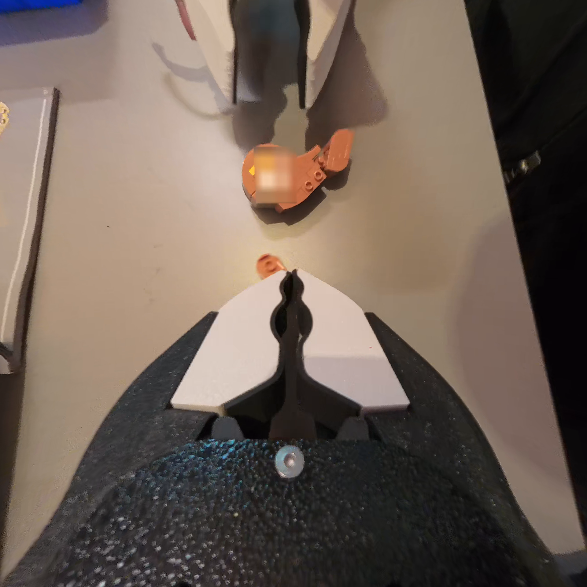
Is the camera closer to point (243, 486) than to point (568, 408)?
yes
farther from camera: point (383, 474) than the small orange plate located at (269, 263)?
no
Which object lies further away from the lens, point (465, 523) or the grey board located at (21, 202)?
the grey board located at (21, 202)
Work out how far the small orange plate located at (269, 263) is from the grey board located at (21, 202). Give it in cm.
about 16.8 cm
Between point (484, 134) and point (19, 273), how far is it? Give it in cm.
about 30.9 cm
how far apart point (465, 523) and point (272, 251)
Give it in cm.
about 13.8 cm
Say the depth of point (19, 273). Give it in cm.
about 15.0 cm
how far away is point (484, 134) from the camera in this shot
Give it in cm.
about 16.5 cm
